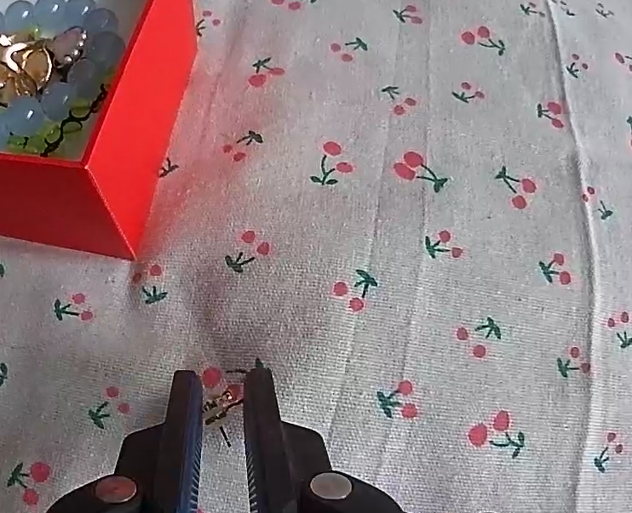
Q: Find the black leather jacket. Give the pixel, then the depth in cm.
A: I'd need a view that shows the black leather jacket, and this one doesn't.
Q: Is the point at column 306, row 37 at a shallower depth than the box @ column 1, row 181?
A: No.
